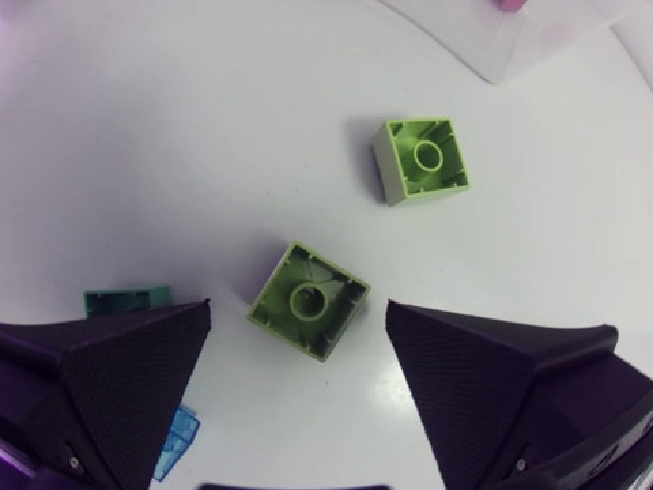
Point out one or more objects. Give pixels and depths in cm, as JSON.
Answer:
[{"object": "lime brick", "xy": [308, 300], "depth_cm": 10.8}, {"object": "darker green brick", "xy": [127, 298], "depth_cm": 9.6}]

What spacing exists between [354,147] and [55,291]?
16.0 centimetres

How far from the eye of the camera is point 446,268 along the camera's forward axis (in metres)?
0.135

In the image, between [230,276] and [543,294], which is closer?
[230,276]

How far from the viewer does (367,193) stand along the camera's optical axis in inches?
5.18

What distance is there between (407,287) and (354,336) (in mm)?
31

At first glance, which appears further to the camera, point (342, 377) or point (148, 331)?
point (342, 377)

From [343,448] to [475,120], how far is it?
178 mm

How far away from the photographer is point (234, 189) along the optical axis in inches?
4.84

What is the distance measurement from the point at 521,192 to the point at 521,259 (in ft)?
0.120

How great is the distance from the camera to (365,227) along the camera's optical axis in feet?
0.428

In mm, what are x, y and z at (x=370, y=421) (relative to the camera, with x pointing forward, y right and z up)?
(126, 22, -81)

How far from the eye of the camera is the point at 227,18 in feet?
0.417

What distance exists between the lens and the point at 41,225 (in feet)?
0.346

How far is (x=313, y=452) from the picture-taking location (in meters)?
0.121

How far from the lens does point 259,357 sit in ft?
0.394

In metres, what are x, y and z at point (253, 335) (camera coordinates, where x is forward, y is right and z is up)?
(0.120, -0.029, -0.037)
